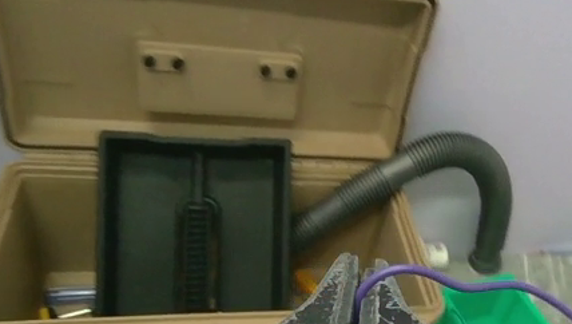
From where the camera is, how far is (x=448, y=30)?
661 millimetres

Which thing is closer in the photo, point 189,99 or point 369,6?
point 369,6

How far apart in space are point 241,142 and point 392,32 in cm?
21.1

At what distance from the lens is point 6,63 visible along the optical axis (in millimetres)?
636

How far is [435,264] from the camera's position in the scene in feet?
2.713

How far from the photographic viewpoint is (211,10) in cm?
63.1

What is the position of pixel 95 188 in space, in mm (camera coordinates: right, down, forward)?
(-209, 31, 697)

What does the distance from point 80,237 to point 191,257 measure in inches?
6.64

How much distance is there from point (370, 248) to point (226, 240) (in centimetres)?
19.9

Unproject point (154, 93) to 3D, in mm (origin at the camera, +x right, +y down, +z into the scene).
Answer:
(-140, -75, 678)

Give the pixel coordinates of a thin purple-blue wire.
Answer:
[517, 287]

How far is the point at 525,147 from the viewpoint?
2.527ft

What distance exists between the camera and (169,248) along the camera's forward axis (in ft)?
2.188

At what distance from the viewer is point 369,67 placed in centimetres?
68.7

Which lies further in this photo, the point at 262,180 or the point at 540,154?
the point at 540,154

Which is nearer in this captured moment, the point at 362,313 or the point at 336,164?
the point at 362,313

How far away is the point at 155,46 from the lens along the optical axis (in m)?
0.645

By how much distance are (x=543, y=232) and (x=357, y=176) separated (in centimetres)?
39.0
